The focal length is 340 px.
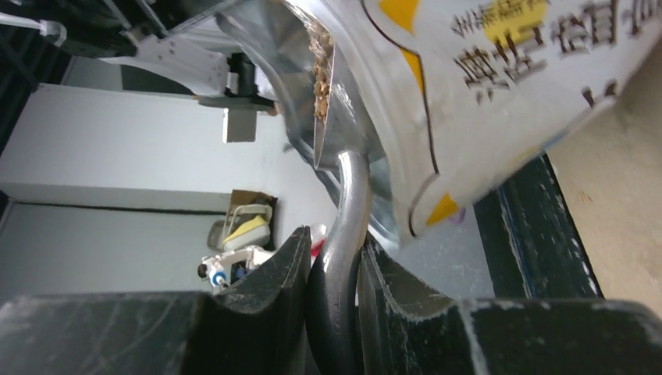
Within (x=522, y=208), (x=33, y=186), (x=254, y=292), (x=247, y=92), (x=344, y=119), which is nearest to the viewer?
(x=254, y=292)

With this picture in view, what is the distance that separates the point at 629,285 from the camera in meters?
0.234

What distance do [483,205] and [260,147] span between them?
262.3 centimetres

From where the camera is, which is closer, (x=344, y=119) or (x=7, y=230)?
(x=344, y=119)

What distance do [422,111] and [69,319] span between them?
12.3 cm

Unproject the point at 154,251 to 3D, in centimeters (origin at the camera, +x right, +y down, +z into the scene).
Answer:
(-144.7, 47.4, 267.3)

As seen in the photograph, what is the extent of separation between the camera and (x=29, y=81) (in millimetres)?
2648

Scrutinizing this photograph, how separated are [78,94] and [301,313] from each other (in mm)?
3510

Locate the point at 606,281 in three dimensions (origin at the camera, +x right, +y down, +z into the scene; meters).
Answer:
(0.201, 0.067, 0.250)

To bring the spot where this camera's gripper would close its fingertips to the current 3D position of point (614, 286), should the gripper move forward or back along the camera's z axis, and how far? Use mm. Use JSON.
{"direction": "forward", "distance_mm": 96}

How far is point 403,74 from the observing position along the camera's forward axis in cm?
12.7

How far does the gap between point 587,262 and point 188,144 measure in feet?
9.449

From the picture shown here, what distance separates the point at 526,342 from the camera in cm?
3.1

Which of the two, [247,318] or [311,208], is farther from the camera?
[311,208]

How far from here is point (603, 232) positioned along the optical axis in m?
0.254

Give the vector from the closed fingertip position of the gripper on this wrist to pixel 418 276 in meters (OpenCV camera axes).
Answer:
(0.129, 0.106, 0.384)

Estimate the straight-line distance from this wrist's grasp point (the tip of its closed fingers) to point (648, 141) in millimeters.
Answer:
236

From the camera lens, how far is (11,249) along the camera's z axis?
2470 millimetres

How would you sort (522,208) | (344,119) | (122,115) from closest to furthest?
1. (344,119)
2. (522,208)
3. (122,115)

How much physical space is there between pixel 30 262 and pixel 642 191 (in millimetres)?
3358

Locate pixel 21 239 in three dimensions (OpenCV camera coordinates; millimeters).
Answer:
(-2364, 353, 2508)

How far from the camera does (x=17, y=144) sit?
2499 millimetres

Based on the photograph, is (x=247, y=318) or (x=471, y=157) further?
(x=471, y=157)

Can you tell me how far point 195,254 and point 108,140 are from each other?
3.678 ft

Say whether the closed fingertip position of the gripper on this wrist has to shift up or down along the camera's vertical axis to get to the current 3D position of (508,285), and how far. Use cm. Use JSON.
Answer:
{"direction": "down", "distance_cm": 6.8}

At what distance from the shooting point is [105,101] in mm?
2786

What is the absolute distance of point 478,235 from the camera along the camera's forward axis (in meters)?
0.390
